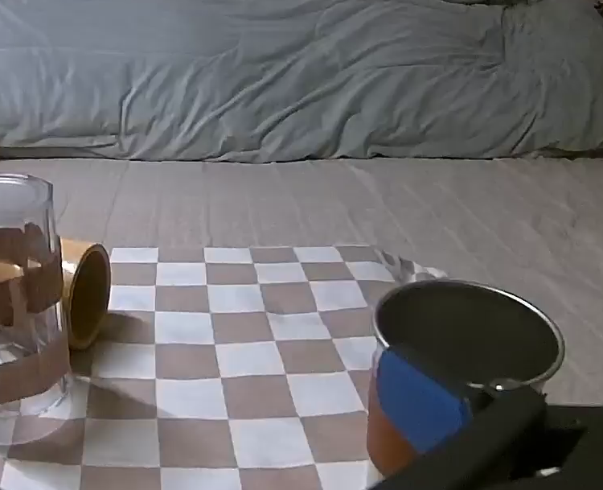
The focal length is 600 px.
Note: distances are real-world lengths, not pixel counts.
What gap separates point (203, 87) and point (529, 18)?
89.9cm

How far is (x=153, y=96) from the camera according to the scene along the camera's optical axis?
1.024m

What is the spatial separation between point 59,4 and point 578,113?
1.130 meters

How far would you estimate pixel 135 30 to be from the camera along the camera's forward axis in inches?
42.02

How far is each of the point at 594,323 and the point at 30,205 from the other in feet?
1.913

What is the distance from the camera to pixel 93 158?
3.318 ft

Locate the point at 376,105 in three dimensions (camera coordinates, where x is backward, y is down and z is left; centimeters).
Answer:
(-113.9, -26.7, -15.0)

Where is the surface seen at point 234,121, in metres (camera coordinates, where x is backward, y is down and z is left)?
(-1.064, -0.221, 0.119)

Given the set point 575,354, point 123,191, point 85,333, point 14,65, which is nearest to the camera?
point 85,333

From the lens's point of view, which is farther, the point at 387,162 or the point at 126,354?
the point at 387,162

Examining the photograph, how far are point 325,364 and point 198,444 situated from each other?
0.355ft

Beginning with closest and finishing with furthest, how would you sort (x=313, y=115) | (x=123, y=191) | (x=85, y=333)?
(x=85, y=333)
(x=123, y=191)
(x=313, y=115)

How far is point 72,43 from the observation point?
3.330 ft

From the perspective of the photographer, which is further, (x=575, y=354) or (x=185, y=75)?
(x=185, y=75)

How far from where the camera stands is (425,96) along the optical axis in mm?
1161

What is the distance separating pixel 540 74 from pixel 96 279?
1166mm

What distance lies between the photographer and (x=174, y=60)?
105.1 centimetres

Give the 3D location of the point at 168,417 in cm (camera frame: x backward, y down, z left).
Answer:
(-32.4, 9.8, 7.2)

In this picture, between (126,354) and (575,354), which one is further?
(575,354)

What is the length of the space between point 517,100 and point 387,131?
317 mm

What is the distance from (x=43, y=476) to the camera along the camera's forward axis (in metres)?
0.267

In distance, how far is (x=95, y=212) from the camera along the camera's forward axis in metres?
0.796

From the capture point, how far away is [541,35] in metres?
1.345
